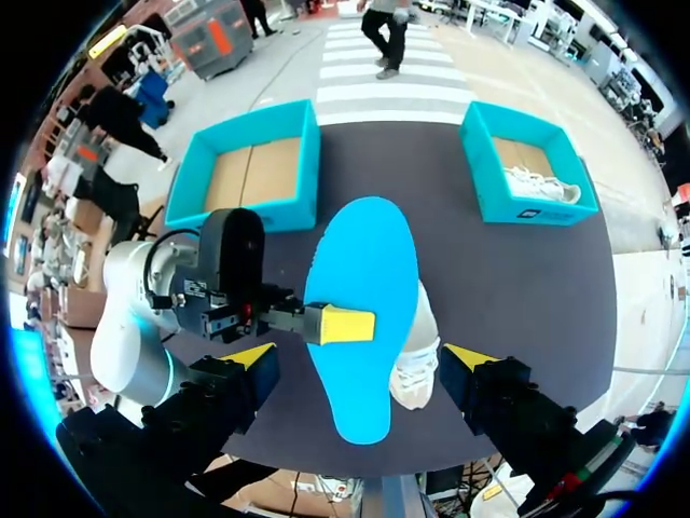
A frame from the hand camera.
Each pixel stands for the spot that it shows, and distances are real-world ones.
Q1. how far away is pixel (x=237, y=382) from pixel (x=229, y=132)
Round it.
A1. Roughly 27 inches.

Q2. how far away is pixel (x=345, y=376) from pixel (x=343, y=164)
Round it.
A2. Roughly 20 inches.

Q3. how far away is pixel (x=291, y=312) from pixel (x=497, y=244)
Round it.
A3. Roughly 20 inches.

